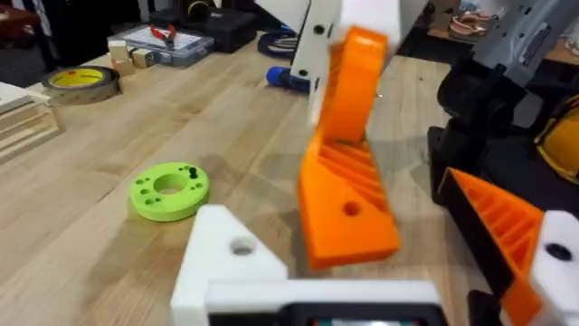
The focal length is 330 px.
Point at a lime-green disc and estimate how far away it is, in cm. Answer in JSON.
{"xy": [169, 188], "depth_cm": 40.4}
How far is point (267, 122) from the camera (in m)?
0.552
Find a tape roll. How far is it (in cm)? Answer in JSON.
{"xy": [77, 85], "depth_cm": 57.5}
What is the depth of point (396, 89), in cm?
70.8
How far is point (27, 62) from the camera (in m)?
2.653
